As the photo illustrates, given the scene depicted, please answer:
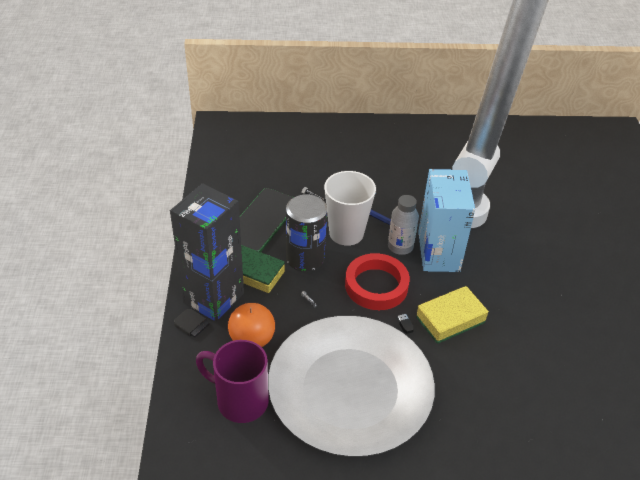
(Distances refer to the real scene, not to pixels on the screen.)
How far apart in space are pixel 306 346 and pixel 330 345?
0.124 feet

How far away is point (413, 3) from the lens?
12.275 ft

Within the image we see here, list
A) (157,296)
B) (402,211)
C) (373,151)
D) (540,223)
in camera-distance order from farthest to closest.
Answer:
(157,296)
(373,151)
(540,223)
(402,211)

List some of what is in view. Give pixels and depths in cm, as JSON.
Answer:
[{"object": "box", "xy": [208, 250], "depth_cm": 107.2}]

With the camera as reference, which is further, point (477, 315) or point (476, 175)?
point (476, 175)

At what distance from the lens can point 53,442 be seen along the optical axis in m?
1.977

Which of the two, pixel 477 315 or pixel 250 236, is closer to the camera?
pixel 477 315

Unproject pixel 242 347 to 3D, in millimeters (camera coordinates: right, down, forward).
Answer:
(-108, 150, 1051)

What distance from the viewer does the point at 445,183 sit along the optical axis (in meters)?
1.218

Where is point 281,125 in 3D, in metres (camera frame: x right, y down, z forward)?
(-0.080, -0.237, 1.558)

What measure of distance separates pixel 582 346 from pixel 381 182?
0.482 metres

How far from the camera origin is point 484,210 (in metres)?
1.341

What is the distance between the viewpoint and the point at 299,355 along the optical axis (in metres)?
1.132

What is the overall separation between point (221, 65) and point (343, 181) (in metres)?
0.403

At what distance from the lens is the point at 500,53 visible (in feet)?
3.694

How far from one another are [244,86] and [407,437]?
0.828 meters

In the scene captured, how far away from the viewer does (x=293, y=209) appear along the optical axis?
1198 mm

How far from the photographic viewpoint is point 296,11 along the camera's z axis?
364.6 cm
